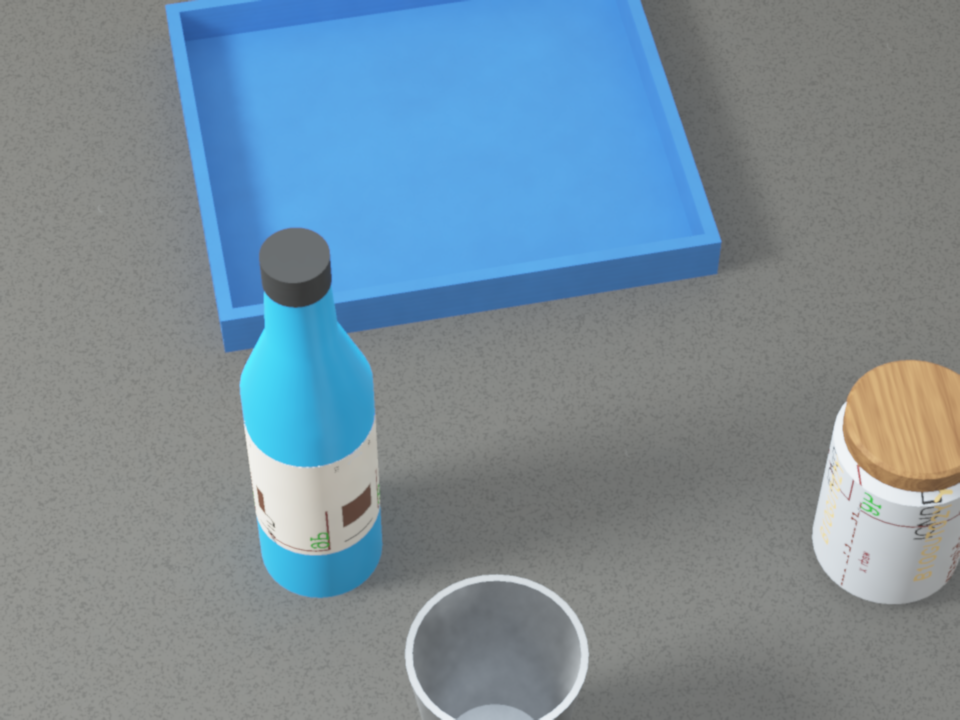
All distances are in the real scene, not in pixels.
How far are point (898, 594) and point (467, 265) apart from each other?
11.73 inches

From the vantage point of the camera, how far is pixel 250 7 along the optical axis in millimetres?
1392

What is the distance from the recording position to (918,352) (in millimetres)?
1276

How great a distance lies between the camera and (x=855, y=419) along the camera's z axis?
3.648 feet

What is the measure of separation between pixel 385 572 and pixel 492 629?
0.106 m

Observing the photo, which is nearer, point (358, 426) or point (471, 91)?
point (358, 426)

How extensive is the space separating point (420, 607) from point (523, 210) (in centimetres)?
25.5

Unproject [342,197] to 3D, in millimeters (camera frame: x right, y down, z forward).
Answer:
(-76, -89, 1334)

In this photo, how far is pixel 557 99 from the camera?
4.518 ft

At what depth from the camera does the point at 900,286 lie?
130.2 cm

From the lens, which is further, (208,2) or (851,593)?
(208,2)

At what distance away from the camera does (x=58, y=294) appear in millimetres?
1297

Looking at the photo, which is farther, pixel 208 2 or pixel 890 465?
pixel 208 2

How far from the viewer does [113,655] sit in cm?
116.8

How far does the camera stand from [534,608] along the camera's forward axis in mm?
1087

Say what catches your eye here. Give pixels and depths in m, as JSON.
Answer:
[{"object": "jar", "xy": [893, 485], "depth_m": 1.104}]

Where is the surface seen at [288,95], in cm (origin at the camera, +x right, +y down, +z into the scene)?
(-10.9, -15.0, 137.8)

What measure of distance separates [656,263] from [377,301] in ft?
0.494
